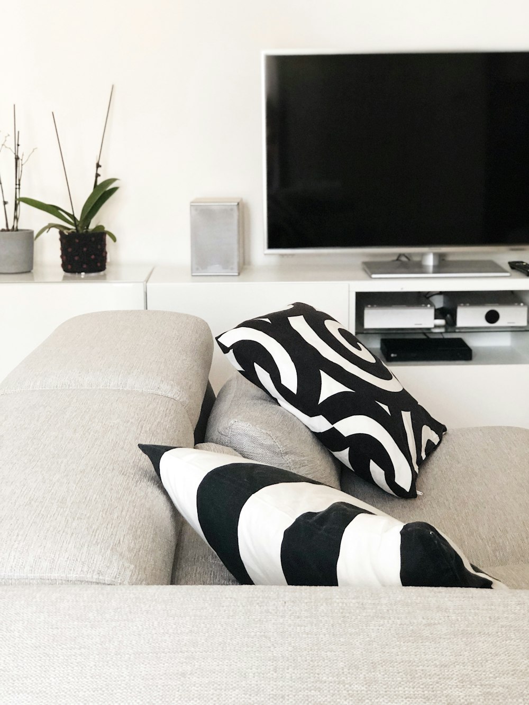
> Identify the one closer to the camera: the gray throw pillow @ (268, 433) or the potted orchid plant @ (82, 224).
Closer: the gray throw pillow
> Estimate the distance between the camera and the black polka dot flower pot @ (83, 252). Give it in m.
The black polka dot flower pot @ (83, 252) sits about 3.32m away.
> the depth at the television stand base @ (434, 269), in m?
Its depth is about 3.38m.
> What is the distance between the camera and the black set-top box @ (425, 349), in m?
Depth: 3.32m.
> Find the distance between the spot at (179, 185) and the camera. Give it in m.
Maybe 3.49m.
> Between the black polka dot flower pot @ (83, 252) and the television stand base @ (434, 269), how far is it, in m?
I get 1.03m.
